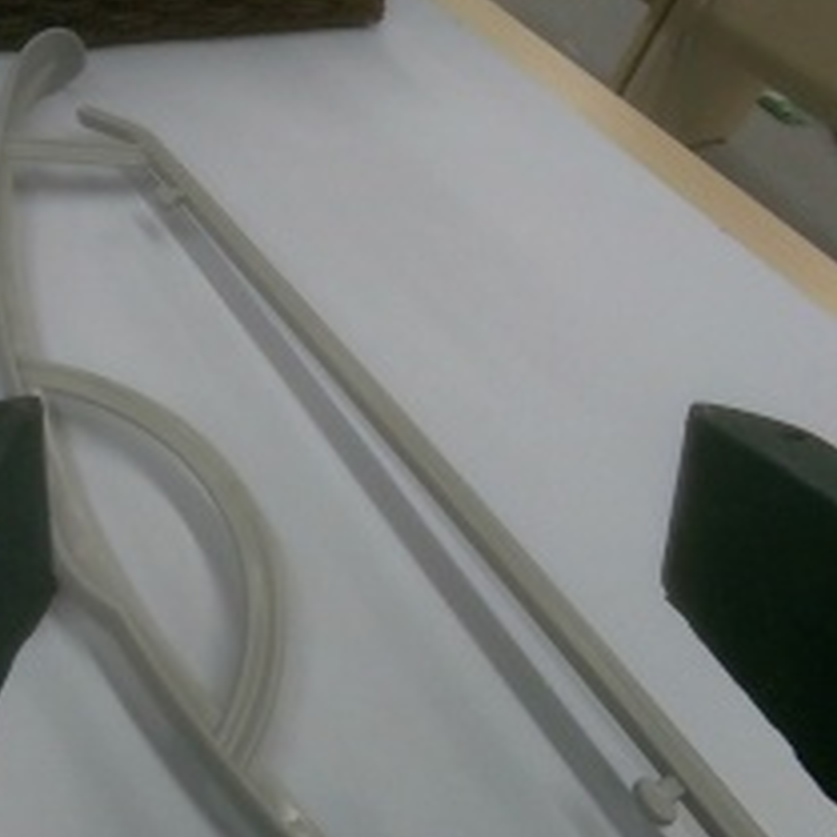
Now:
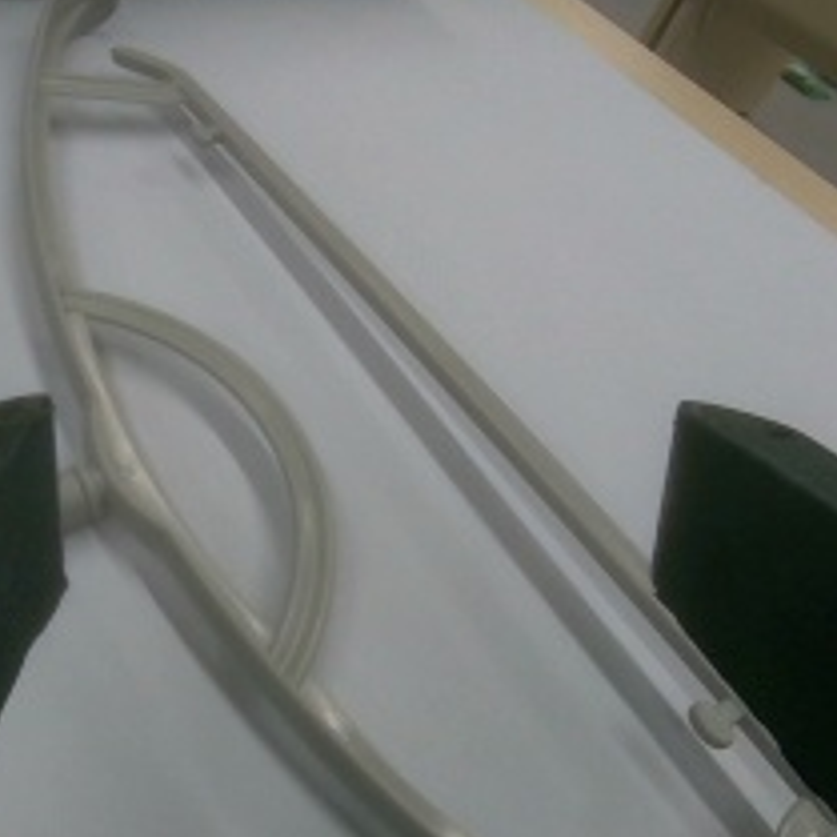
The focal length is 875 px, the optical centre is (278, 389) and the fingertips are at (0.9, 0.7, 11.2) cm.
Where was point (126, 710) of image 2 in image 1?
[74, 797]
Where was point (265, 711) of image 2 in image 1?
[214, 796]
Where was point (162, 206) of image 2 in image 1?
[124, 269]
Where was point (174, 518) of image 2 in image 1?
[124, 591]
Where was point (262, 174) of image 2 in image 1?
[224, 237]
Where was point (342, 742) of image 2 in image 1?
[291, 831]
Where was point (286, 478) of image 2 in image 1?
[235, 544]
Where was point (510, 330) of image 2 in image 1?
[468, 392]
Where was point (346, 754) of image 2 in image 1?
out of view
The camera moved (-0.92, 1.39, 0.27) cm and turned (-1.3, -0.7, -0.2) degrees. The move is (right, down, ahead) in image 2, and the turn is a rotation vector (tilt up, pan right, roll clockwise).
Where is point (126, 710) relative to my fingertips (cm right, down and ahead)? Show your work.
Match in image 1: (74, 797)
Lens distortion: small
Corrected for the turn = (74, 797) rotated by (1.3, 0.7, 0.2) degrees = (86, 771)
Disparity in y = 771 - 710 = 61 px
Pixels from centre = 771 - 389 = 382 px
Depth = (focal length * move down - pixels from centre * move ahead) / disparity = (875 * 1.39 - 382 * 0.27) / 61 = (1216.25 - 103.14) / 61 = 1113.11 / 61 = 18.2 cm
Right of the camera = (x - centre x) * depth / focal length = (126 - 278) * 18.2 / 875 = -3.2 cm
Down from the camera = (y - centre y) * depth / focal length = (710 - 389) * 18.2 / 875 = 6.7 cm
Offset = (right, down, depth) - fingertips = (-3.2, 6.7, 18.2) - (0.9, 0.7, 11.2) = (-4.1, 6.0, 7.0) cm
Is that point where the fingertips would close? no
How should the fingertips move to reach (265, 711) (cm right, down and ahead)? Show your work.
Match in image 1: (214, 796)
Lens distortion: small
Corrected for the turn = (214, 796) rotated by (1.3, 0.7, 0.2) degrees = (224, 772)
Disparity in y = 772 - 711 = 61 px
Pixels from centre = 772 - 389 = 383 px
Depth = (focal length * move down - pixels from centre * move ahead) / disparity = (875 * 1.39 - 383 * 0.27) / 61 = (1216.25 - 103.41) / 61 = 1112.84 / 61 = 18.2 cm
Right of the camera = (x - centre x) * depth / focal length = (265 - 278) * 18.2 / 875 = -0.3 cm
Down from the camera = (y - centre y) * depth / focal length = (711 - 389) * 18.2 / 875 = 6.7 cm
Offset = (right, down, depth) - fingertips = (-0.3, 6.7, 18.2) - (0.9, 0.7, 11.2) = (-1.2, 6.0, 7.0) cm
Is that point where the fingertips would close? no
